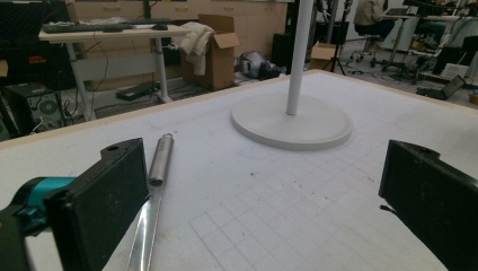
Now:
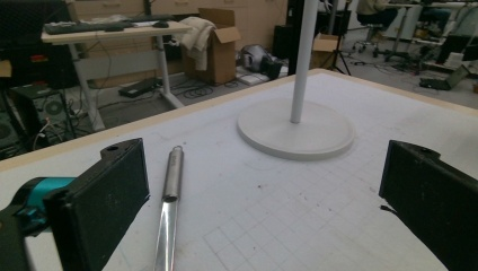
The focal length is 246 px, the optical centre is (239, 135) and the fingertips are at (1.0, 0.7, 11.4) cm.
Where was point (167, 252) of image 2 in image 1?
[147, 236]
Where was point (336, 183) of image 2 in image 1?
[333, 172]
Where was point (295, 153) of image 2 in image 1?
[291, 142]
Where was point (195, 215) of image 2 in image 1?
[181, 200]
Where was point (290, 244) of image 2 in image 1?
[282, 231]
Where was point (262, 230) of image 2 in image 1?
[252, 217]
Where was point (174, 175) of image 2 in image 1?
[161, 160]
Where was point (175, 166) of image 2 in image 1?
[163, 151]
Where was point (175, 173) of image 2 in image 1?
[162, 158]
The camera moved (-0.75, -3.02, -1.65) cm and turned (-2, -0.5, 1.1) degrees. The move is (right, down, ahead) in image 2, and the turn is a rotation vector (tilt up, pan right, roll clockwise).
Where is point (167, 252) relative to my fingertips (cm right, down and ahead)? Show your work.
In image 1: (147, 236)
Lens distortion: small
Corrected for the turn = (147, 236) rotated by (2, 0.5, -1.1) degrees = (153, 227)
Shift in y = 227 - 252 = -25 px
Pixels from centre = 227 - 135 = 92 px
Depth = (focal length × move down - pixels from centre × move ahead) / shift = (246 × (-3.02) - 92 × (-1.65)) / (-25) = (-742.92 - (-151.8)) / (-25) = -591.12 / (-25) = 23.6 cm
Right of the camera = (x - centre x) × depth / focal length = (167 - 239) × 23.6 / 246 = -6.9 cm
Down from the camera = (y - centre y) × depth / focal length = (252 - 135) × 23.6 / 246 = 11.2 cm
From the fingertips = (right, down, depth) - fingertips = (-6.9, 11.2, 23.6) - (1.0, 0.7, 11.4) = (-7.9, 10.5, 12.2) cm
Between the fingers? no
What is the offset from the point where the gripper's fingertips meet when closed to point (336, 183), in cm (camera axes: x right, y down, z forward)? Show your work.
In image 1: (333, 172)
Lens distortion: small
Corrected for the turn = (333, 172) rotated by (2, 0.5, -1.1) degrees = (336, 162)
Shift in y = 162 - 183 = -21 px
Pixels from centre = 162 - 135 = 27 px
Depth = (focal length × move down - pixels from centre × move ahead) / shift = (246 × (-3.02) - 27 × (-1.65)) / (-21) = (-742.92 - (-44.55)) / (-21) = -698.37 / (-21) = 33.3 cm
Right of the camera = (x - centre x) × depth / focal length = (336 - 239) × 33.3 / 246 = 13.1 cm
Down from the camera = (y - centre y) × depth / focal length = (183 - 135) × 33.3 / 246 = 6.5 cm
From the fingertips = (right, down, depth) - fingertips = (13.1, 6.5, 33.3) - (1.0, 0.7, 11.4) = (12.1, 5.8, 21.9) cm
Between the fingers? no
